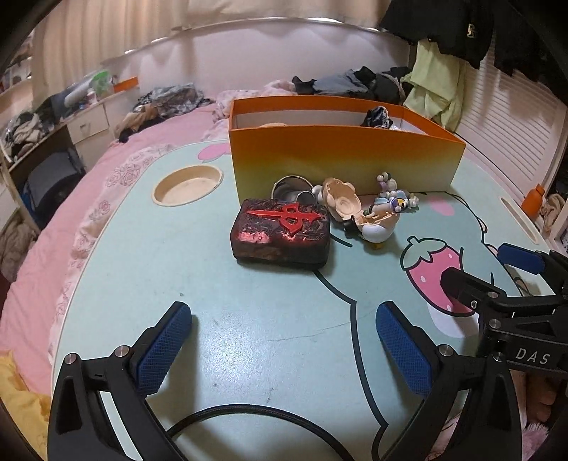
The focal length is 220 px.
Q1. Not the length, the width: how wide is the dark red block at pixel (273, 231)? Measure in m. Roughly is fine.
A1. I'd say 0.04m.

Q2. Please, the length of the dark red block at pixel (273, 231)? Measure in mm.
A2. About 56mm, I think.

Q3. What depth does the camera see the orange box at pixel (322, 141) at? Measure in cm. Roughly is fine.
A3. I'd say 14cm.

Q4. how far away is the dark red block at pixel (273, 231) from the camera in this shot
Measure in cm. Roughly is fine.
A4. It's roughly 12cm from the lens.

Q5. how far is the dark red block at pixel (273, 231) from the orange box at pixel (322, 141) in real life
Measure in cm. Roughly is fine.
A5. ~8cm

